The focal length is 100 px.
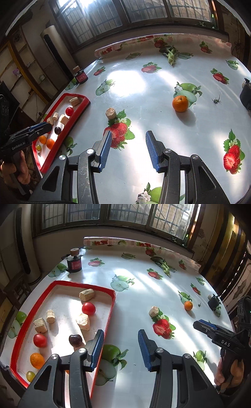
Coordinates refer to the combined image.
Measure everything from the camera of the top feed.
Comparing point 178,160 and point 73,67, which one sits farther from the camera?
point 73,67

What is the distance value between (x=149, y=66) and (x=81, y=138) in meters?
0.343

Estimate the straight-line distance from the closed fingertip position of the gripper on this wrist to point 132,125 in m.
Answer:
0.080

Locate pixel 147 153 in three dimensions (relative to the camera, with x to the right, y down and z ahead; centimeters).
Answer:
(3.5, 8.2, 16.0)

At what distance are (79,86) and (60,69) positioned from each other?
181.4 centimetres

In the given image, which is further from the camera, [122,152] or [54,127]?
[54,127]

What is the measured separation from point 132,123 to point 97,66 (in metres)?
0.495

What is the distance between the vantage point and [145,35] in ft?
3.236

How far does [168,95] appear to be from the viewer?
22.6cm

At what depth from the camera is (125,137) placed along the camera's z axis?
0.193 meters

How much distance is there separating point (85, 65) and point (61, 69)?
21.35 inches

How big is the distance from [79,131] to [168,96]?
0.856ft

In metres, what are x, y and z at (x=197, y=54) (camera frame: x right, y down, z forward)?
(0.330, -0.256, 0.320)

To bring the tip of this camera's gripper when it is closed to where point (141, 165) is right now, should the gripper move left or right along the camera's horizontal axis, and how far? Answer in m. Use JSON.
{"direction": "right", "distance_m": 0.023}

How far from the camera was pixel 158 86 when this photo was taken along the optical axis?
0.841 feet

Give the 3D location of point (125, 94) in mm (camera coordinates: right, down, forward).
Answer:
(-8, -40, 280)

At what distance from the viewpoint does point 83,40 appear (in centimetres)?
156.4

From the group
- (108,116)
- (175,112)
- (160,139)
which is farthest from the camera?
(108,116)

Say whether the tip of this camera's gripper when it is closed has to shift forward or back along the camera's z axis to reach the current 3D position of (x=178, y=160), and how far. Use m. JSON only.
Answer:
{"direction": "back", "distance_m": 0.066}

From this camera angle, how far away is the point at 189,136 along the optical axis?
0.150 m

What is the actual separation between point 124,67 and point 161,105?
0.265 metres

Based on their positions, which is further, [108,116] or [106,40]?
[106,40]

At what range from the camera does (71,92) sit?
433mm

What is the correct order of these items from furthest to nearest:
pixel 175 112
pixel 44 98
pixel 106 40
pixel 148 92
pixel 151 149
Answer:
1. pixel 44 98
2. pixel 106 40
3. pixel 148 92
4. pixel 175 112
5. pixel 151 149

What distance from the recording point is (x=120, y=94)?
28.5cm

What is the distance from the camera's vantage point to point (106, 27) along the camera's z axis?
1.225 metres

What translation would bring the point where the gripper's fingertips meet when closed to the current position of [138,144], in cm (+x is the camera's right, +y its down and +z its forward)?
(1.8, 3.3, 4.7)
